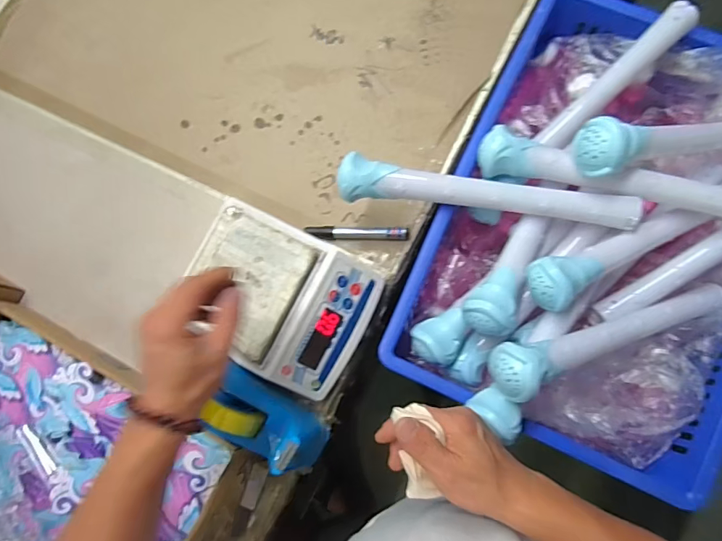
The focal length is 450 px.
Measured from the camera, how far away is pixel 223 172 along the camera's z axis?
641 mm

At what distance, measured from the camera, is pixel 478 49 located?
63.6 cm

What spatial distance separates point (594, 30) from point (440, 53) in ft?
0.633

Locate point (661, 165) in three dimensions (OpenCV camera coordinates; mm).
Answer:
(361, -125, 537)

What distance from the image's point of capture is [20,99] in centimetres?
68.3

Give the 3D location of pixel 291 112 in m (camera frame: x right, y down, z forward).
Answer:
(-0.097, -0.220, 0.649)

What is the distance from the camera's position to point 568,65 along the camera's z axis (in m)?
0.569

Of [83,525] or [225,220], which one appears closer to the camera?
[83,525]

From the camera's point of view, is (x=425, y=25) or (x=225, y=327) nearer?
(x=225, y=327)

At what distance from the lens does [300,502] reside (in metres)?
1.142

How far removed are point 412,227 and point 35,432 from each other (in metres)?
0.530

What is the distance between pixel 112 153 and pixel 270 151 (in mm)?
220

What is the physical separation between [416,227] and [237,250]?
229mm

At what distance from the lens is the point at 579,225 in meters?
0.497

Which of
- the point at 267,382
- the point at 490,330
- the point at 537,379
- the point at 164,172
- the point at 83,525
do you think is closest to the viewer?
the point at 83,525

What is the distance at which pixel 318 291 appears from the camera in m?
0.534

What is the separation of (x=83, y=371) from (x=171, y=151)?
31.7 centimetres

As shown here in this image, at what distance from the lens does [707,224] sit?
490mm

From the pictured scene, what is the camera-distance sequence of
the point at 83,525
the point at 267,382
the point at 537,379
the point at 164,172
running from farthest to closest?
1. the point at 164,172
2. the point at 267,382
3. the point at 537,379
4. the point at 83,525

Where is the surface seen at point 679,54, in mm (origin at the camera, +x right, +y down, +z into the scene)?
(364, -245, 518)

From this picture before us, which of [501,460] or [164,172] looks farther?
[164,172]

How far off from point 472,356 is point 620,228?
202 mm

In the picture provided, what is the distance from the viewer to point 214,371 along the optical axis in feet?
1.121
